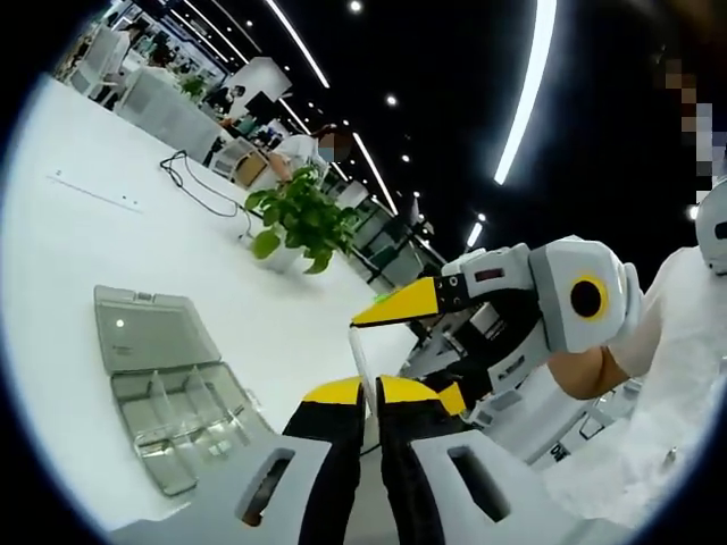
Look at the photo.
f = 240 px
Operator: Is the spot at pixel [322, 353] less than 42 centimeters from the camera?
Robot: no
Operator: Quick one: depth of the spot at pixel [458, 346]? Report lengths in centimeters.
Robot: 319.3 centimeters.
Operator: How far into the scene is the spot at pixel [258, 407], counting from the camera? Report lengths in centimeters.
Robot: About 22.8 centimeters.
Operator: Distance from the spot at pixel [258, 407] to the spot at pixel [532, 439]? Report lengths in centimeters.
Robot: 227.9 centimeters
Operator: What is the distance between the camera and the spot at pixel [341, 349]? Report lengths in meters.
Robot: Around 0.642 meters.
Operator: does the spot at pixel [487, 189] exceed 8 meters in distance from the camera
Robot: no
